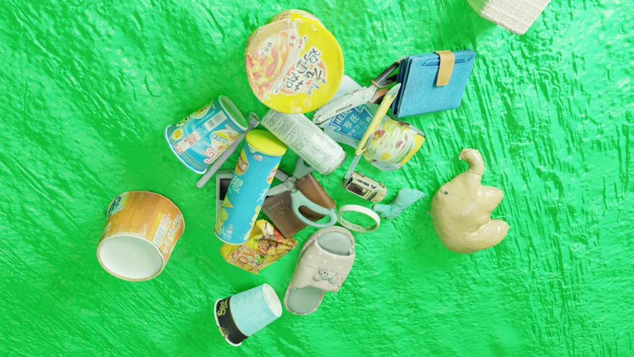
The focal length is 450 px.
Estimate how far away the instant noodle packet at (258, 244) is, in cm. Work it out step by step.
Edge pixels: (220, 253), (297, 242)
True size: about 15.8 cm
Apparent size = sqrt((297 - 220)^2 + (253 - 242)^2) = 78 px
Distance = focal length * true size / apparent size = 450 * 15.8 / 78 = 91.2 cm
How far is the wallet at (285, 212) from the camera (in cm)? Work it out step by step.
Edge pixels: (271, 222), (325, 190)
True size: about 12.0 cm
Apparent size = sqrt((325 - 271)^2 + (222 - 190)^2) = 63 px
Distance = focal length * true size / apparent size = 450 * 12.0 / 63 = 85.7 cm
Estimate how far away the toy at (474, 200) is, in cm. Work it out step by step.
Edge pixels: (469, 148), (469, 253)
True size: about 20.2 cm
Apparent size = 253 - 148 = 105 px
Distance = focal length * true size / apparent size = 450 * 20.2 / 105 = 86.6 cm
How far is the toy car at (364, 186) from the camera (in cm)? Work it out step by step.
Edge pixels: (345, 179), (383, 199)
True size: about 8.2 cm
Apparent size = sqrt((383 - 345)^2 + (199 - 179)^2) = 43 px
Distance = focal length * true size / apparent size = 450 * 8.2 / 43 = 85.8 cm
